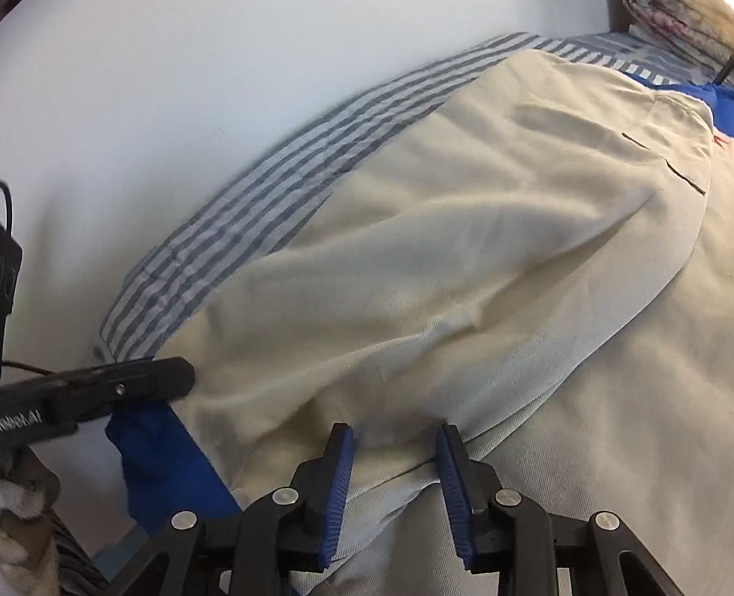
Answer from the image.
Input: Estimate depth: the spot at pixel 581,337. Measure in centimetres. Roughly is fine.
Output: ~13 cm
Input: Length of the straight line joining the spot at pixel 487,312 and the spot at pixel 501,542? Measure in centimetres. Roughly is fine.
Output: ~11 cm
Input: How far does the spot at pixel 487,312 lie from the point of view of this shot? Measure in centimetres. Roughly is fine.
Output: ~15 cm
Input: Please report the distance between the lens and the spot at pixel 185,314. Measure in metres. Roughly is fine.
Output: ~0.22 m
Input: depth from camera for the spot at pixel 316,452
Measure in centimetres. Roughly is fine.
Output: ~13 cm
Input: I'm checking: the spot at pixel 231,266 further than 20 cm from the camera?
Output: Yes
